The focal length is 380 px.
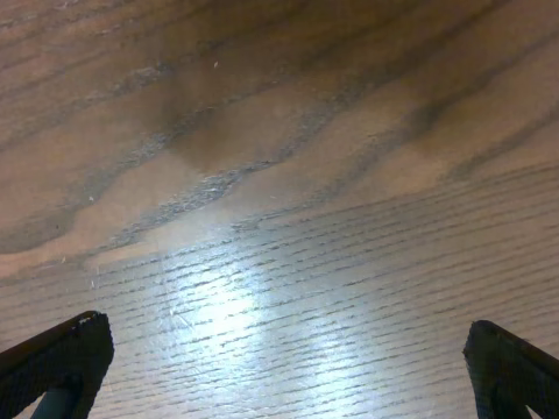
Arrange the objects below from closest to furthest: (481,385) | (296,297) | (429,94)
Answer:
(481,385) → (429,94) → (296,297)

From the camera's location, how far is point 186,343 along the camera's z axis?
0.540ft

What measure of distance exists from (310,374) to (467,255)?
83mm

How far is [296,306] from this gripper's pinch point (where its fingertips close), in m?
0.061

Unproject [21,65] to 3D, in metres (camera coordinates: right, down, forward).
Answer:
(-0.091, -0.051, 0.133)

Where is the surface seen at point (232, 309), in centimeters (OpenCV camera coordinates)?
(-2.0, 4.1, 15.8)

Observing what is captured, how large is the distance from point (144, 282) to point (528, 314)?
157mm

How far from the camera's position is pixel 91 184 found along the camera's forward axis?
0.145m

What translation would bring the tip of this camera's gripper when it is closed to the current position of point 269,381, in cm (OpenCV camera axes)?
(-0.6, 4.2, 7.3)

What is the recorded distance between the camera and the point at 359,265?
148 mm

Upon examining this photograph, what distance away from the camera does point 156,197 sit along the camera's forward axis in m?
0.145

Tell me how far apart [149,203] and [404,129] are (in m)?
0.098

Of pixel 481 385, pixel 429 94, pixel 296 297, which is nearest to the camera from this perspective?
pixel 481 385

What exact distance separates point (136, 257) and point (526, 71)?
0.517 ft

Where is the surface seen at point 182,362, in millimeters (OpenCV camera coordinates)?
(-43, 68, 168)

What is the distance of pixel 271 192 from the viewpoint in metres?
0.142

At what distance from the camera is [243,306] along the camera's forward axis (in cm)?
15.7

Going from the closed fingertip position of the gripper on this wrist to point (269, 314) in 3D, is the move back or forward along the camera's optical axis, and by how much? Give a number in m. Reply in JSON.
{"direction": "forward", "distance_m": 0.063}

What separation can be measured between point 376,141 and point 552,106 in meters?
0.060

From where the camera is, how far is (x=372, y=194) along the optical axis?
139 millimetres

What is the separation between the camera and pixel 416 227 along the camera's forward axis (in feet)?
0.466

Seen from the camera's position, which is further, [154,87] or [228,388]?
[228,388]

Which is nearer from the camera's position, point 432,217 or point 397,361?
point 432,217

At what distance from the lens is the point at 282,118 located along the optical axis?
0.437 feet

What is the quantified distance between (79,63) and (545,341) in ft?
0.689

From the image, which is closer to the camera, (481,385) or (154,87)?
(481,385)

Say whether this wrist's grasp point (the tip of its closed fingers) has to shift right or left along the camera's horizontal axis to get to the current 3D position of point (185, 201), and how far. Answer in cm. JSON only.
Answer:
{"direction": "left", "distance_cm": 3.7}
